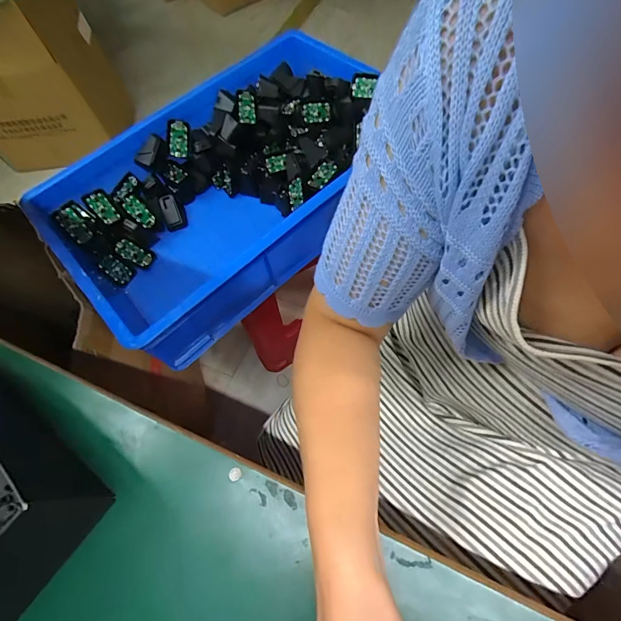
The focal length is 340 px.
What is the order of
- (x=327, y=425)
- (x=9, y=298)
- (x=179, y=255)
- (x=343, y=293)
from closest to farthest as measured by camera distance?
(x=327, y=425)
(x=343, y=293)
(x=179, y=255)
(x=9, y=298)

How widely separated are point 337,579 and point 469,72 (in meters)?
0.247

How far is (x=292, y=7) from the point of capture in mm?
1875

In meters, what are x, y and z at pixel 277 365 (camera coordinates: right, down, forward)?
(-0.102, 0.168, 1.047)

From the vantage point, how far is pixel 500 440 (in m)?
0.353

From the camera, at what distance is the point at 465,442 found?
374 millimetres

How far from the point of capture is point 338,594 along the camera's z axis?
16.2 cm

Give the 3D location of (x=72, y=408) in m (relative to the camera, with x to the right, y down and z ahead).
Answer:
(-0.202, 0.084, 0.292)

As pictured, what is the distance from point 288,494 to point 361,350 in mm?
121

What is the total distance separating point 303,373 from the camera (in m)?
0.260

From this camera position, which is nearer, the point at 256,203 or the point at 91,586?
the point at 91,586

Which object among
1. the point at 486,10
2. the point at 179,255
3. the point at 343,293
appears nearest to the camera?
the point at 486,10

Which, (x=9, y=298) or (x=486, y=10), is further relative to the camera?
(x=9, y=298)

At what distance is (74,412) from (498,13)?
37.8cm

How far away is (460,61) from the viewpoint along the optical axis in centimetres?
15.5

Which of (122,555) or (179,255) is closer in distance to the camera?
(122,555)

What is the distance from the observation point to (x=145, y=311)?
659mm

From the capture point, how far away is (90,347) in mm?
546

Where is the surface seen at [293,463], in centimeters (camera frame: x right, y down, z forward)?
(-2.4, 21.1, 47.2)

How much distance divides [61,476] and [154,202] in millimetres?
551

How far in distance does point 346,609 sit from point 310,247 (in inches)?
20.25

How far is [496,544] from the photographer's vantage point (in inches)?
11.80

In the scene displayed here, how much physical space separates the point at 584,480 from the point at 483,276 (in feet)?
0.859
